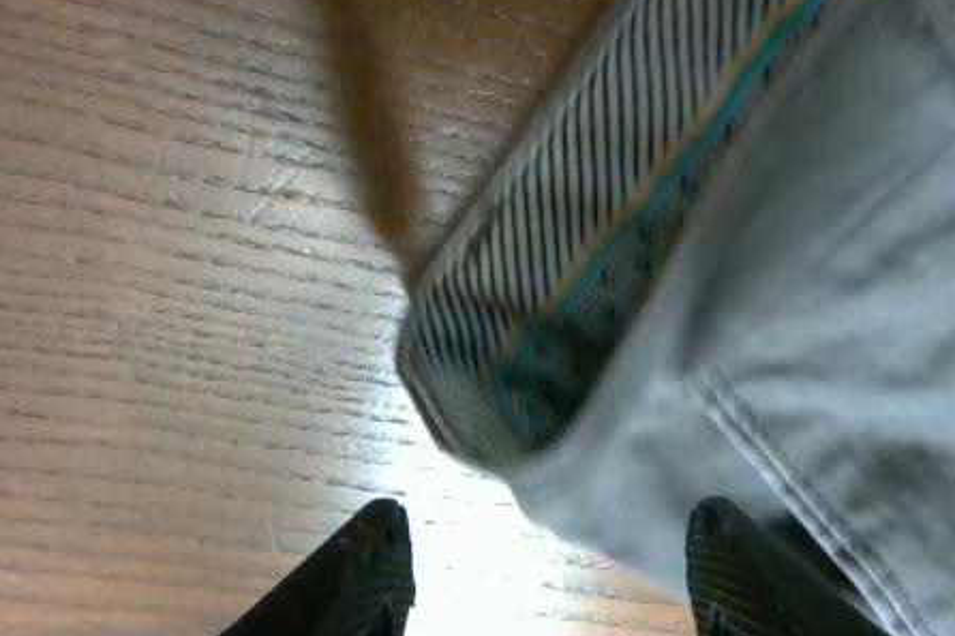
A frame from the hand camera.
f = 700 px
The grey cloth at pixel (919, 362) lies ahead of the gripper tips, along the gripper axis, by 43 millimetres.
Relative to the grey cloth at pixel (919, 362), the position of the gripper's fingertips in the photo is lower.
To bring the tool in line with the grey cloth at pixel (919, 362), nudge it right.
